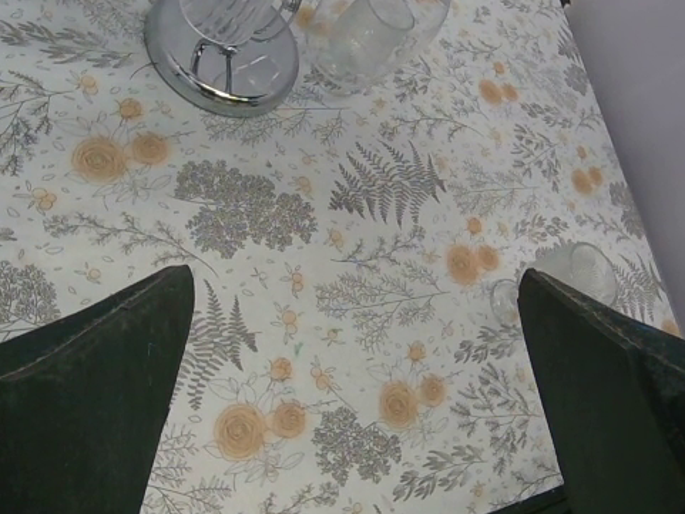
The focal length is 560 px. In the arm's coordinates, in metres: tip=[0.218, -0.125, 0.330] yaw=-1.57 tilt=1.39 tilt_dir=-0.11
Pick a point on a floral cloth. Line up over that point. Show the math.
Floral cloth: at (355, 410)
Going straight down, the gripper lands at: (122, 417)
Gap right in the picture ≈ 0.185 m
Gap up in the picture ≈ 0.020 m
Picture right, in the arm's axes = (cos(yaw), sin(yaw)) = (cos(-1.57), sin(-1.57)) = (0.001, -1.000)
Picture up, in the arm's axes = (-sin(yaw), cos(yaw)) = (1.000, 0.001)
Move = gap right × picture right + gap up × picture up = 0.185 × (0.001, -1.000) + 0.020 × (1.000, 0.001) = (0.020, -0.185) m
Target = tip + move = (0.218, -0.125) + (0.020, -0.185) = (0.238, -0.310) m
Length of the move = √(0.020² + (-0.185)²) = 0.186 m
Lined up to begin with (within 0.02 m)? 0.186 ≥ 0.02, so no
